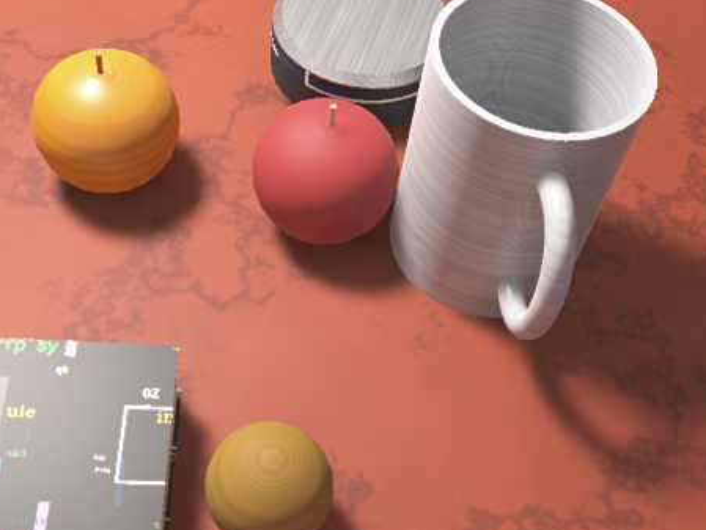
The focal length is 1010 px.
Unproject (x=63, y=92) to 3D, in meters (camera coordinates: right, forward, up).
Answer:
(-0.113, 0.392, 0.068)

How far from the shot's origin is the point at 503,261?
1.257 feet

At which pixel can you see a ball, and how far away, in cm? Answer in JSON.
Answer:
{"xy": [269, 486], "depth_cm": 32.0}

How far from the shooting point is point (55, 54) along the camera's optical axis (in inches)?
18.73

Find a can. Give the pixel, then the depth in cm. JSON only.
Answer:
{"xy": [354, 38], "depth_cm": 45.1}

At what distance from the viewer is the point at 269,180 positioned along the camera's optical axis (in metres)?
0.394

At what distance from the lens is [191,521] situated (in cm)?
35.3

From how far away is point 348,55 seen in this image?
0.444 meters

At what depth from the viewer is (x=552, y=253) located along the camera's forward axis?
33.1 centimetres

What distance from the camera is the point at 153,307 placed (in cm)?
40.1

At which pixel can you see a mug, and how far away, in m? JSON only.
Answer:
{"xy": [505, 169], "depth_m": 0.343}

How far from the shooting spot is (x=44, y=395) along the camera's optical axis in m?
0.340
